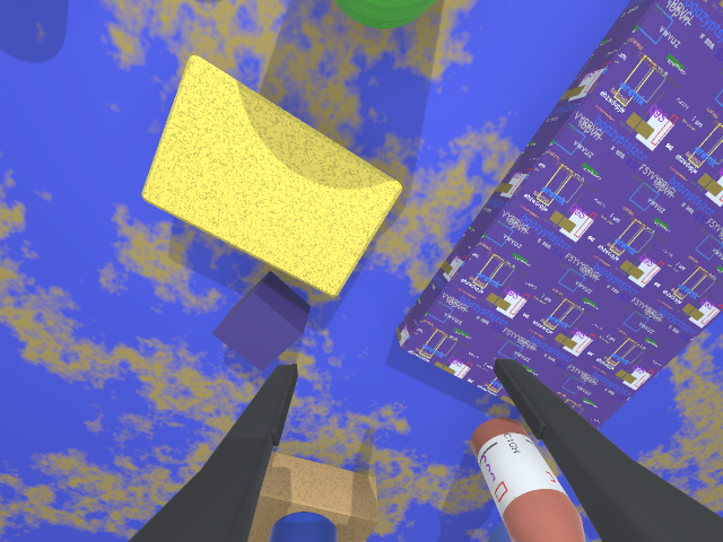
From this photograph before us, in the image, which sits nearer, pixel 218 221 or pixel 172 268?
pixel 218 221

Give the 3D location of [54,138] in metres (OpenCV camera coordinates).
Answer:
(-0.166, -0.072, 0.165)

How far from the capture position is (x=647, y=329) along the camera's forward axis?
0.19 metres

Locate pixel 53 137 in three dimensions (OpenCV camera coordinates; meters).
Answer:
(-0.166, -0.072, 0.165)

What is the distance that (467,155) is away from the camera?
0.18 metres

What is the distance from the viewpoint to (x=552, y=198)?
16.3cm

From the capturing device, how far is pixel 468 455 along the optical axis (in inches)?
10.08

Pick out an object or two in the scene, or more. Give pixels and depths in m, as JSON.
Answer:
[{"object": "box", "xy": [316, 496], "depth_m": 0.227}, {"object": "block", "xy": [264, 322], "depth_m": 0.168}, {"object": "book", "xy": [598, 225], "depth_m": 0.169}, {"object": "sponge", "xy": [266, 181], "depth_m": 0.143}, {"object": "bottle", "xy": [524, 484], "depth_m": 0.194}]

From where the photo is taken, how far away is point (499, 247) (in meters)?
0.17

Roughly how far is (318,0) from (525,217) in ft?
0.50

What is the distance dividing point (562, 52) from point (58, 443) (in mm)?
428

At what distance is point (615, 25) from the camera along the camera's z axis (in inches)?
6.08

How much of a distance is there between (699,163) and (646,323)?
0.312 ft

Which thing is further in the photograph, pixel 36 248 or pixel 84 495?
pixel 84 495

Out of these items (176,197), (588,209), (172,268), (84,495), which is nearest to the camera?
(176,197)

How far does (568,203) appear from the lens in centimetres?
16.4

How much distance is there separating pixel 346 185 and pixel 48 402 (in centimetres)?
27.2

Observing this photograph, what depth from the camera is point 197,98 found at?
13.1cm
